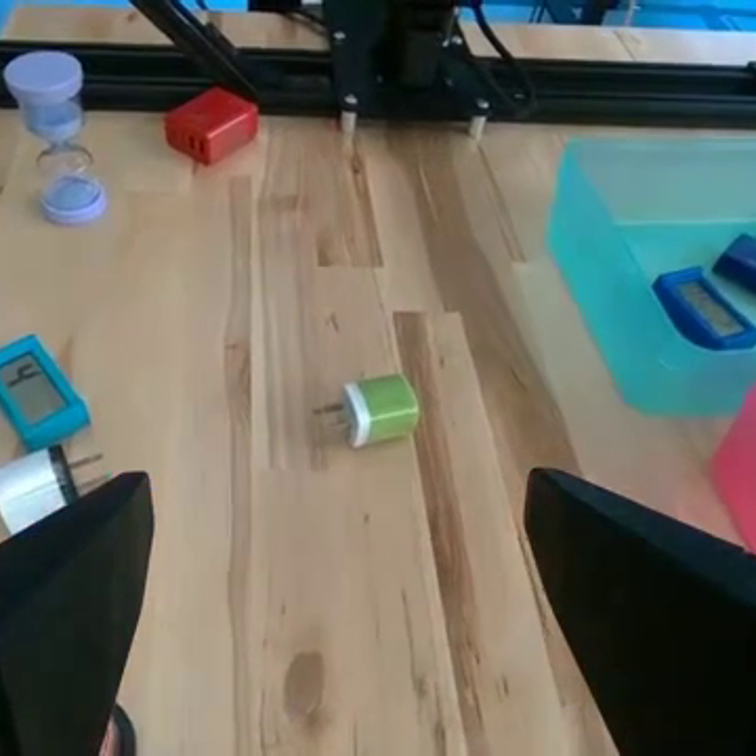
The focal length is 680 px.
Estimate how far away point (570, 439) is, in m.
0.376
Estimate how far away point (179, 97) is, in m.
0.547
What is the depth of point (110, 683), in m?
0.087
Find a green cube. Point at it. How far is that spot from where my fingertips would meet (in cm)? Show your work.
Where the fingertips would meet: pixel (355, 495), depth ≈ 10.9 cm
Green cube: pixel (381, 410), depth ≈ 34.7 cm
Forward = object depth − fingertip depth = 34.7 − 10.9 = 23.8 cm
Right of the fingertips ≈ 3.6 cm
Down from the fingertips ≈ -0.3 cm
Total distance = √(forward² + right² + down²) = √(23.8² + 3.6² + (-0.3)²) = 24.1 cm
